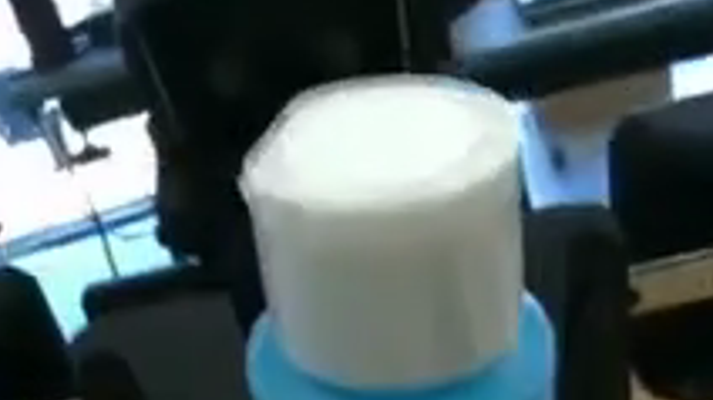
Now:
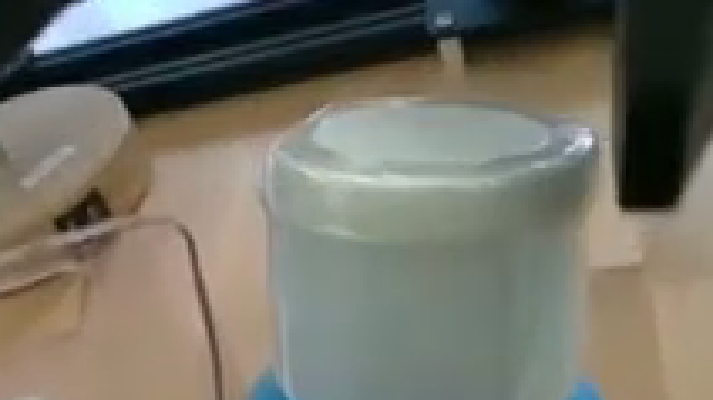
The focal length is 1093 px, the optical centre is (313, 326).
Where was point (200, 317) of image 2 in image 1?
out of view
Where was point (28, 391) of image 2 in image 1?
out of view
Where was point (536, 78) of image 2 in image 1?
out of view
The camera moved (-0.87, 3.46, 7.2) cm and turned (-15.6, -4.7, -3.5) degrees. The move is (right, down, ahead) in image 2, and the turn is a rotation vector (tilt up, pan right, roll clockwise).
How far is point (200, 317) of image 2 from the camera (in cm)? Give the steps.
Same point in image 1: out of view, so can't triangulate
Depth ≈ 47.9 cm
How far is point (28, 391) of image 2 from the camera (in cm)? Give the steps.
Same point in image 1: out of view, so can't triangulate
Depth ≈ 47.9 cm
